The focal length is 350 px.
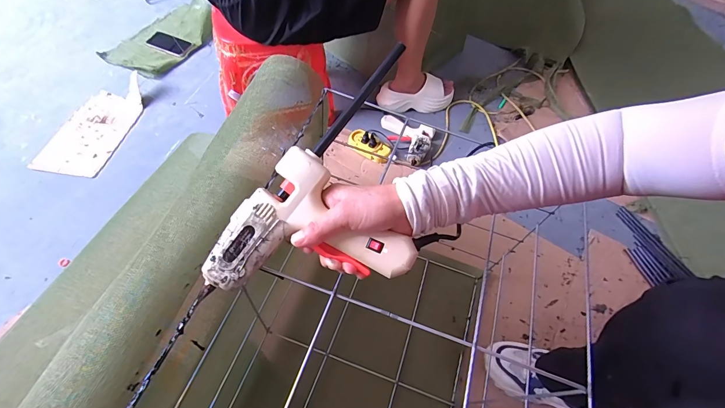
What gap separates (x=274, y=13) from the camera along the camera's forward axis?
752 mm

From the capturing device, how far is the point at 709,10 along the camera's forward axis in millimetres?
1568

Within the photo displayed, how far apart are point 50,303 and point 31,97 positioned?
34.53 inches

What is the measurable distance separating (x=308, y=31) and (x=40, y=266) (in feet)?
2.692

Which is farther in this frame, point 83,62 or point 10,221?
point 83,62

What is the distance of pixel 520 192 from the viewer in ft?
1.090

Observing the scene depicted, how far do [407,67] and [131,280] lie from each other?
35.64 inches

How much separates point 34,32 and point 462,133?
1574 millimetres

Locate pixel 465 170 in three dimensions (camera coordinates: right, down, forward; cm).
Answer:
(9.7, -3.1, 32.7)

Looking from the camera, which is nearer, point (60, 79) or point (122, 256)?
point (122, 256)

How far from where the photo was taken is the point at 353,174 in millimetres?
966

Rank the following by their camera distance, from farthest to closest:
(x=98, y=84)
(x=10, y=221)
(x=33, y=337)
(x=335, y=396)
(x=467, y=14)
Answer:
(x=467, y=14) → (x=98, y=84) → (x=10, y=221) → (x=335, y=396) → (x=33, y=337)

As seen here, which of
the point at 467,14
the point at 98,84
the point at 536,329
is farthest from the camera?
the point at 467,14

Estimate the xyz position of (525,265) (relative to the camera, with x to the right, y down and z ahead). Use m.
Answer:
(0.393, 0.147, 0.839)

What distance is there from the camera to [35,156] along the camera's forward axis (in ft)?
3.095

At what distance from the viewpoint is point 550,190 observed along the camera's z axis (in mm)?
336

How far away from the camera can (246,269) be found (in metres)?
0.329

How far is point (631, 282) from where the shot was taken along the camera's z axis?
2.706 feet

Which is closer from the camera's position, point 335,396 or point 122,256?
point 122,256

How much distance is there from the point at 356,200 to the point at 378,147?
0.676m

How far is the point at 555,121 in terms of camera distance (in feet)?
3.727

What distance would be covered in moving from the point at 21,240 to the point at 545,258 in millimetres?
1249

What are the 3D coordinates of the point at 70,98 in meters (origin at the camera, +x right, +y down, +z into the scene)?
(-0.898, -0.324, 1.069)
